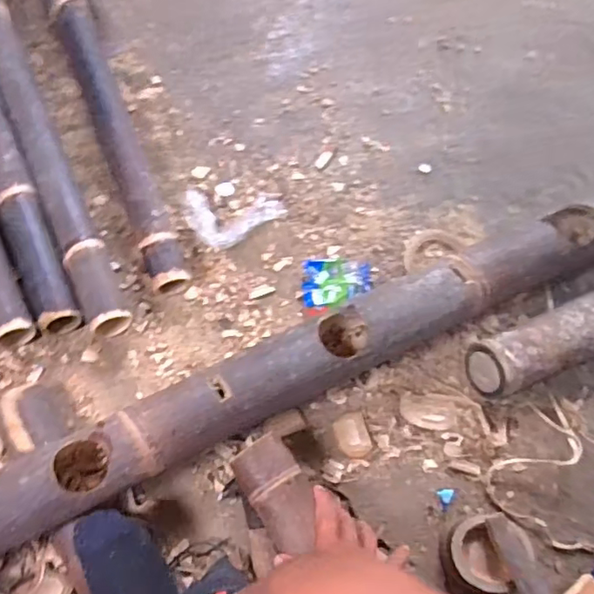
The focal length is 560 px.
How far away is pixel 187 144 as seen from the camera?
89.6 cm

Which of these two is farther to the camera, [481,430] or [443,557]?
[481,430]

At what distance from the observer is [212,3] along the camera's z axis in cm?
104.1

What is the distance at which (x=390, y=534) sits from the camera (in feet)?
2.280

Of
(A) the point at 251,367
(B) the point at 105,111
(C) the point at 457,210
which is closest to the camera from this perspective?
(A) the point at 251,367

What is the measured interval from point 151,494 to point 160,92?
2.086ft

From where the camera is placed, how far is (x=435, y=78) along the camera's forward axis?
1022 mm

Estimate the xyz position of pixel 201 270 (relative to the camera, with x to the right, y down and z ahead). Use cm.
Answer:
(-14.2, -3.4, 81.2)

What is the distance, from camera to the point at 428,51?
1046 mm

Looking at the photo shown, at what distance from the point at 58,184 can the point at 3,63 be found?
21.8cm

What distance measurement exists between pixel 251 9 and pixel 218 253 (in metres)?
0.465

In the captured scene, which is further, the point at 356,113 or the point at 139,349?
the point at 356,113

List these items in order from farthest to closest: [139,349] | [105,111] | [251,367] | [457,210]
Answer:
1. [457,210]
2. [105,111]
3. [139,349]
4. [251,367]

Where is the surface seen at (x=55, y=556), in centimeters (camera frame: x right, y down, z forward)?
(-28.8, 31.1, 59.3)

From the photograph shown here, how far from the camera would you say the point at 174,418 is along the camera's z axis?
58.8 centimetres

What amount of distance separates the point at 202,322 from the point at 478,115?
566 mm

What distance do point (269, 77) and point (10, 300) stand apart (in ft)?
1.816

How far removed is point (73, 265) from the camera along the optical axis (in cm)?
72.6

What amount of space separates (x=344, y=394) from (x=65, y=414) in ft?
1.215

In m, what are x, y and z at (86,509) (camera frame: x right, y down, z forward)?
(-0.227, 0.229, 0.550)

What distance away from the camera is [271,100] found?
96.3 centimetres

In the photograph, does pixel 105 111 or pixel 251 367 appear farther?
pixel 105 111

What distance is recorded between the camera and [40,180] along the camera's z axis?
77.3 centimetres
